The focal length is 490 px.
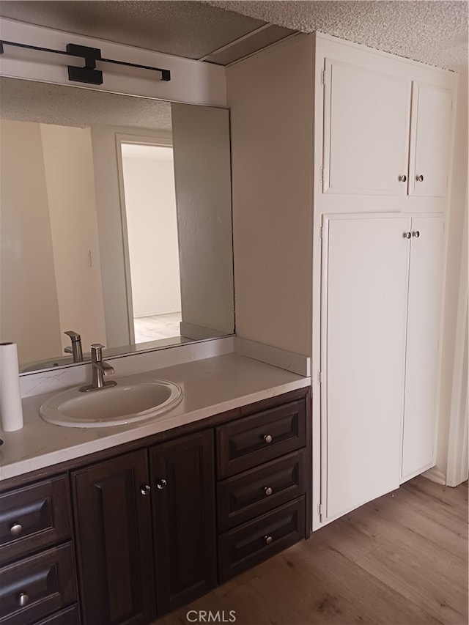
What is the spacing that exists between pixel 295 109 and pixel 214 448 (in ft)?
4.37

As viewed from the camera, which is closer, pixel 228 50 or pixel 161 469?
pixel 161 469

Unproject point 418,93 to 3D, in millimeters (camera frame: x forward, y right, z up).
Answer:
(2156, 811, 968)

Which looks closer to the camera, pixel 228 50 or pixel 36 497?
pixel 36 497

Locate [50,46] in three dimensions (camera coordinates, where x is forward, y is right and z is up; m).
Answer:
(1.75, -0.66, 0.96)

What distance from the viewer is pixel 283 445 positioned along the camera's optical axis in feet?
6.50

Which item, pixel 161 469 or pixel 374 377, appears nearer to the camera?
pixel 161 469

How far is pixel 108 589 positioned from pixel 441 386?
1894 millimetres

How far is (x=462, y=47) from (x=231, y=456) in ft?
6.18

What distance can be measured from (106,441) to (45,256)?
0.79 m

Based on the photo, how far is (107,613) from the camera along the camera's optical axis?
5.24 feet

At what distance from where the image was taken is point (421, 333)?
7.95 ft

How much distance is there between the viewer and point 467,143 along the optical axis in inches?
92.1

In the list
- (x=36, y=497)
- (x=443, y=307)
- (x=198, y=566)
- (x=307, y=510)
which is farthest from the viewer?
(x=443, y=307)

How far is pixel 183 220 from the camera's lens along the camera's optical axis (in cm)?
226

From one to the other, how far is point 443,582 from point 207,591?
940mm

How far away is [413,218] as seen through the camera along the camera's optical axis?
89.3 inches

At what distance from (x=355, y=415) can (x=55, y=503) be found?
4.32 feet

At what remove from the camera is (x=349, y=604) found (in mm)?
1846

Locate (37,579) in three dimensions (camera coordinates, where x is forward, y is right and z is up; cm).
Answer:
(143, -58, -78)

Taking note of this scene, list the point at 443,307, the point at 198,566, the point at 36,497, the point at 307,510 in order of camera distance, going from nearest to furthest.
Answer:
the point at 36,497 < the point at 198,566 < the point at 307,510 < the point at 443,307

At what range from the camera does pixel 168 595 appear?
5.70ft

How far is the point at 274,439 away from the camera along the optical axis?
6.42 ft
